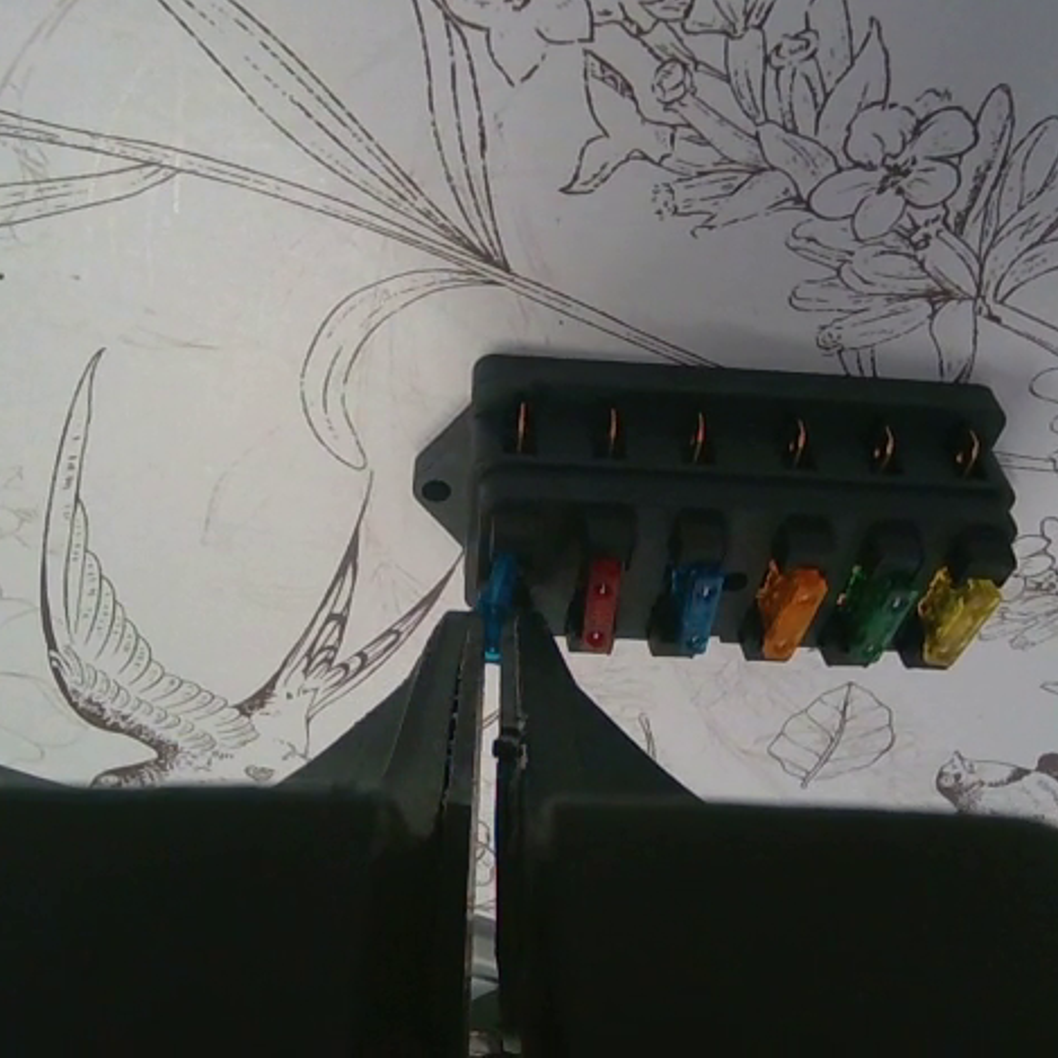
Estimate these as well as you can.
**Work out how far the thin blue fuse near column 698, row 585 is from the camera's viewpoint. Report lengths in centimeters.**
14.4 centimeters

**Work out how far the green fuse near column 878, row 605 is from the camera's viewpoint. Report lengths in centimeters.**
14.7 centimeters

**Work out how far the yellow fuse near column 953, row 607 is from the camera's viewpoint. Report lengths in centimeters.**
15.2 centimeters

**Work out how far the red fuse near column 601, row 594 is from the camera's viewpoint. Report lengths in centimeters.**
14.5 centimeters

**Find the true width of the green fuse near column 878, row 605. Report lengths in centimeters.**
1.1 centimeters

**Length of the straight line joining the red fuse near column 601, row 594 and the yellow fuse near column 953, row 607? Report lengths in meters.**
0.062 meters

